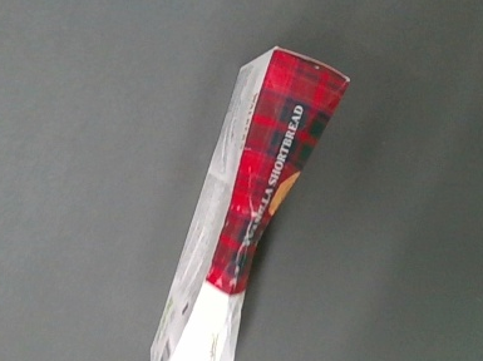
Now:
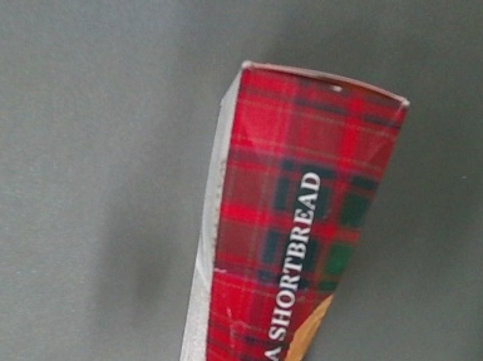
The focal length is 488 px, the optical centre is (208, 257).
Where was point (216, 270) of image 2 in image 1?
[245, 149]
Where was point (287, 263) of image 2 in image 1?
[282, 148]
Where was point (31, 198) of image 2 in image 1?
[108, 111]
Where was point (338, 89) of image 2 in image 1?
[317, 67]
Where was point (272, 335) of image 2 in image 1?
[270, 182]
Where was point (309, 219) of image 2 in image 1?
[295, 128]
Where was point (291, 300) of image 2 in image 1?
[281, 166]
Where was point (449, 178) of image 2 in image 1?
[374, 141]
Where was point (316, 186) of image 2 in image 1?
[300, 112]
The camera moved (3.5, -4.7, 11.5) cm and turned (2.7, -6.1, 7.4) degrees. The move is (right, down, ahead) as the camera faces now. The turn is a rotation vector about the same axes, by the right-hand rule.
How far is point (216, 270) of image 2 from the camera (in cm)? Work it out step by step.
In image 1: (245, 149)
Lens distortion: small
Corrected for the turn = (245, 149) rotated by (-2.7, 6.1, -7.4) degrees = (284, 164)
Parallax in y = 164 − 270 = -106 px
Pixels from centre = 164 − 257 = -93 px
Depth = (focal length × move down − pixels from centre × move ahead) / parallax = (488 × (-4.7) − (-93) × 11.5) / (-106) = (-2293.6 − (-1069.5)) / (-106) = -1224.1 / (-106) = 11.5 cm
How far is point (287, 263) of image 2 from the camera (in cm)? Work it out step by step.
In image 1: (282, 148)
Lens distortion: small
Corrected for the turn = (282, 148) rotated by (-2.7, 6.1, -7.4) degrees = (322, 158)
Parallax in y = 158 − 263 = -105 px
Pixels from centre = 158 − 257 = -99 px
Depth = (focal length × move down − pixels from centre × move ahead) / parallax = (488 × (-4.7) − (-99) × 11.5) / (-105) = (-2293.6 − (-1138.5)) / (-105) = -1155.1 / (-105) = 11.0 cm
